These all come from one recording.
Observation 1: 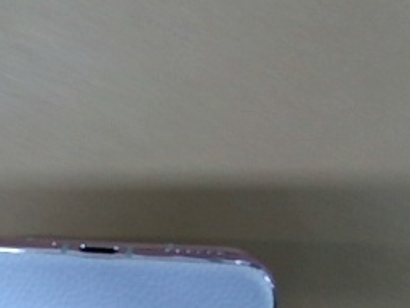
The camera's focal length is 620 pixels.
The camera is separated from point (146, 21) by 16.2 cm.
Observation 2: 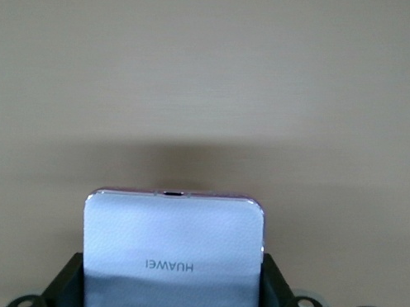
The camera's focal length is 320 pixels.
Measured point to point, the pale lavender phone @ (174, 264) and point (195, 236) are 1.5 cm apart.
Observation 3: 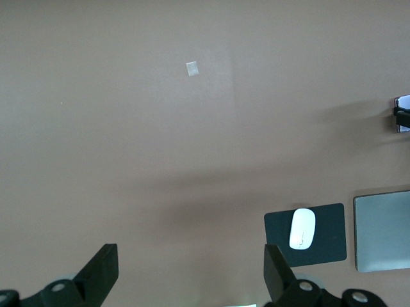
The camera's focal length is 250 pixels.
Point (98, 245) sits 66.0 cm from the camera.
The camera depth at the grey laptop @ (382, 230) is 63.9 cm.
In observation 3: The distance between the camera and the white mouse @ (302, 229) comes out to 62.9 cm.
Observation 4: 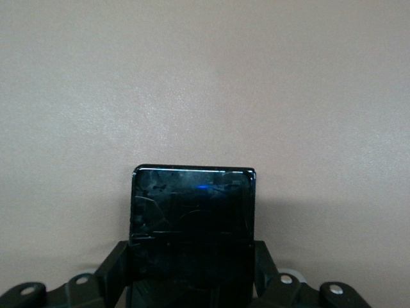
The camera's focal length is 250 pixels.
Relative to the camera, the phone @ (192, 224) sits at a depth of 13.2 cm.
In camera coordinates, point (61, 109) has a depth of 15.0 cm.
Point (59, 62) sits 15.1 cm from the camera.
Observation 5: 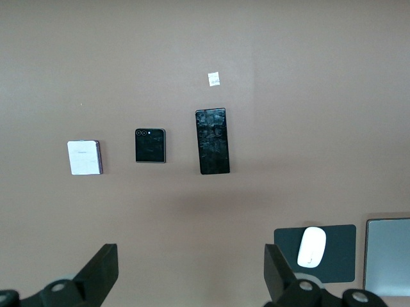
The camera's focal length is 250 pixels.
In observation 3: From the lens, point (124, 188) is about 63.3 cm away.
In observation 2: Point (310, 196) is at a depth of 22.4 cm.
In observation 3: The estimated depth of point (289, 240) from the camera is 64.1 cm.
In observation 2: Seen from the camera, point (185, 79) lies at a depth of 21.4 cm.
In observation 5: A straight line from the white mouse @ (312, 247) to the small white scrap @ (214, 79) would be 47.9 cm long.
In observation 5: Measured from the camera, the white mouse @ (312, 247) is 62.2 cm away.
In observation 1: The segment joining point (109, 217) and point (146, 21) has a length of 5.3 cm.
